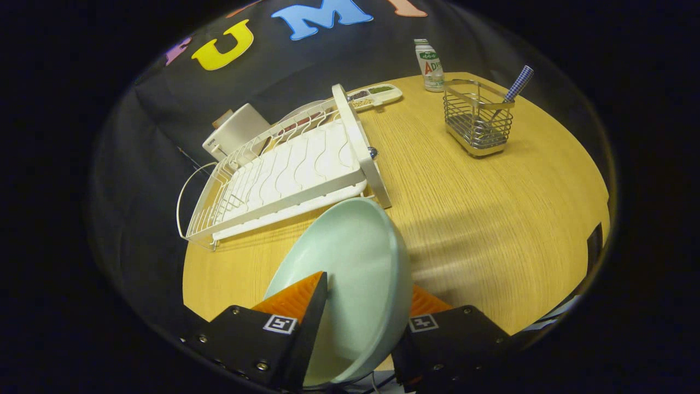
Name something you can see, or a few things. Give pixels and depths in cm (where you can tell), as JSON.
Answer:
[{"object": "wire metal basket", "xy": [478, 118]}, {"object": "pale green round ceramic plate", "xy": [355, 263]}, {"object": "checked-handled spoon", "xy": [514, 87]}, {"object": "white wire dish rack", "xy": [284, 169]}, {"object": "wooden table", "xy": [481, 208], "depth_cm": 16.4}]

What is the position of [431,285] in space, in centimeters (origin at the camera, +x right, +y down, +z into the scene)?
(7.1, 8.6, 13.9)

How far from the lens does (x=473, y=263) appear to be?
134mm

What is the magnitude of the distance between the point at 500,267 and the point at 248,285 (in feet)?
1.09

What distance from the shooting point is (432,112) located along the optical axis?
12.12 inches

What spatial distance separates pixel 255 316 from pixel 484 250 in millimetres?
192

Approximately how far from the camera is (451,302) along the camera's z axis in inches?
4.71

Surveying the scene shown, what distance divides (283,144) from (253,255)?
1.003 ft

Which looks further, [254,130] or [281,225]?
[254,130]

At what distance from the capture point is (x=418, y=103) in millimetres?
347

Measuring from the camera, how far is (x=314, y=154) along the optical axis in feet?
1.07

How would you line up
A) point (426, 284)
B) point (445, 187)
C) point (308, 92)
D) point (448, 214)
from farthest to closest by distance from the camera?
point (308, 92), point (445, 187), point (448, 214), point (426, 284)

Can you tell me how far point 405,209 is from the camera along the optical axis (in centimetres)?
20.2

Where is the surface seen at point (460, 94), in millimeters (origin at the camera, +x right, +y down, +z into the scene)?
(130, -154, 150)

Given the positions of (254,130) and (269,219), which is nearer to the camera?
(269,219)

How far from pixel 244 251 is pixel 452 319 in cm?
31.9

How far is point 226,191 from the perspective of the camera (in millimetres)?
386

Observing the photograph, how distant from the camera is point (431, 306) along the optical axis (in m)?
0.08
